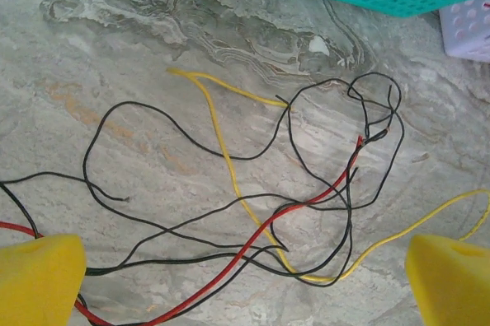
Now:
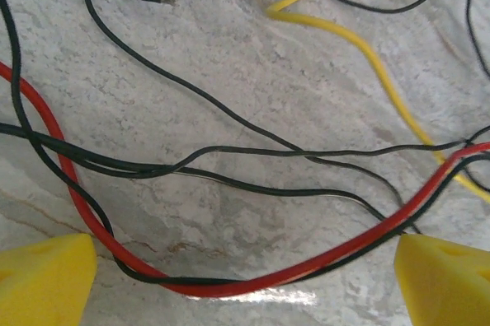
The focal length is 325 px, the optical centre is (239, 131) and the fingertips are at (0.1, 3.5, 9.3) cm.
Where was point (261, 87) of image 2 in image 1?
[185, 213]
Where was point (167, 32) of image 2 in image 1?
[131, 196]
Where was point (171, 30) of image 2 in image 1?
[134, 195]
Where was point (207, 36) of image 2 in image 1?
[152, 193]
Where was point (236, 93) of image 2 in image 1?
[172, 219]
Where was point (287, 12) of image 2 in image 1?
[195, 169]
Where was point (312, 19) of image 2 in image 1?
[208, 169]
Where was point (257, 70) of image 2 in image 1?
[182, 204]
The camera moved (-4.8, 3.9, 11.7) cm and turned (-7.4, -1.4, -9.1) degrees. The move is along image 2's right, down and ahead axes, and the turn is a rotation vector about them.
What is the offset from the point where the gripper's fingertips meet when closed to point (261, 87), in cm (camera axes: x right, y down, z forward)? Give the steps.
Same point in image 1: (185, 213)
Lens distortion: small
With the camera's turn undone = (185, 213) rotated by (7.4, 1.4, 9.1) degrees = (186, 161)
Parallax in x = 186 - 261 = -75 px
Pixels from centre = 186 - 239 = -53 px
Depth = (focal length * move right - pixels from centre * move ahead) / parallax = (325 * (-4.8) - (-53) * 11.7) / (-75) = (-1560 - (-620.1)) / (-75) = -939.9 / (-75) = 12.5 cm
Right of the camera = (x - centre x) * depth / focal length = (261 - 239) * 12.5 / 325 = 0.8 cm
Down from the camera = (y - centre y) * depth / focal length = (87 - 131) * 12.5 / 325 = -1.7 cm
From the fingertips = (right, down, depth) - fingertips = (0.8, -1.7, 12.5) - (0.1, 3.5, 9.3) = (0.7, -5.2, 3.2) cm
Between the fingers? no
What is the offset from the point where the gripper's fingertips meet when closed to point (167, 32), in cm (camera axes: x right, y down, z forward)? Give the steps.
Same point in image 1: (131, 196)
Lens distortion: small
With the camera's turn undone = (131, 196) rotated by (7.4, 1.4, 9.1) degrees = (136, 136)
Parallax in y = 136 - 32 = 104 px
Pixels from centre = 136 - 131 = 5 px
Depth = (focal length * move down - pixels from centre * move ahead) / parallax = (325 * 3.9 - 5 * 11.7) / 104 = (1267.5 - 58.5) / 104 = 1209 / 104 = 11.6 cm
Right of the camera = (x - centre x) * depth / focal length = (167 - 239) * 11.6 / 325 = -2.6 cm
Down from the camera = (y - centre y) * depth / focal length = (32 - 131) * 11.6 / 325 = -3.5 cm
From the fingertips = (right, down, depth) - fingertips = (-2.6, -3.5, 11.6) - (0.1, 3.5, 9.3) = (-2.7, -7.0, 2.3) cm
Between the fingers? no
